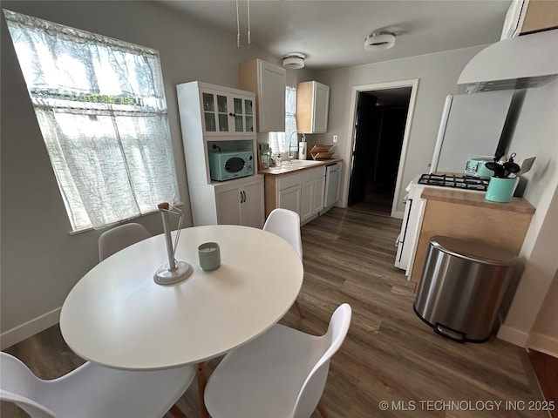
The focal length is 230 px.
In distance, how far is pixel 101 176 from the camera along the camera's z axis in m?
1.77

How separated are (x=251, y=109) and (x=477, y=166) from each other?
8.03 ft

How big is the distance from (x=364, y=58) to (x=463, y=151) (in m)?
1.96

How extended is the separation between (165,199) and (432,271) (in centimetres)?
238

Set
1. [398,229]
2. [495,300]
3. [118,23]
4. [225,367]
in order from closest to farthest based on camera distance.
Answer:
[225,367] → [495,300] → [118,23] → [398,229]

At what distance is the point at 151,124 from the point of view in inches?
80.1

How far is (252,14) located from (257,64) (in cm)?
56

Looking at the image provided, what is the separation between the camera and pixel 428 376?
1.36 metres

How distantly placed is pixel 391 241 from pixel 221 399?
281 centimetres

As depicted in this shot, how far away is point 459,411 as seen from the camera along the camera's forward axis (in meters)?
1.19

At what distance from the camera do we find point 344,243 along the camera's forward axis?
3.00 m

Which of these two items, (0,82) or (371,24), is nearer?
(0,82)

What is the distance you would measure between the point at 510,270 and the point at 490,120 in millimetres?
1695

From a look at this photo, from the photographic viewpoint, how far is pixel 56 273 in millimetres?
1706

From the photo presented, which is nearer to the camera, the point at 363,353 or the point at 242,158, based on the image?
the point at 363,353

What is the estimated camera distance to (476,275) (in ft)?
4.72

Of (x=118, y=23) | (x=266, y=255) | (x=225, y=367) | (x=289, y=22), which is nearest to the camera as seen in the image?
(x=225, y=367)

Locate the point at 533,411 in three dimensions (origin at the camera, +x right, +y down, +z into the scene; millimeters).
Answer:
(1338, 1067, 1191)

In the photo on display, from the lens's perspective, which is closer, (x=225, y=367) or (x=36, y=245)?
(x=225, y=367)

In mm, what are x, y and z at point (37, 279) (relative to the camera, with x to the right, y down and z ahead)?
(-1739, 511, 1627)

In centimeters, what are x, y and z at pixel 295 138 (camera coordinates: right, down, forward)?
(29, -128, 407)

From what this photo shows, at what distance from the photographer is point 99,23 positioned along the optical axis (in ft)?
5.48

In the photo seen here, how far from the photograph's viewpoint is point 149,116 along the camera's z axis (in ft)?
6.61
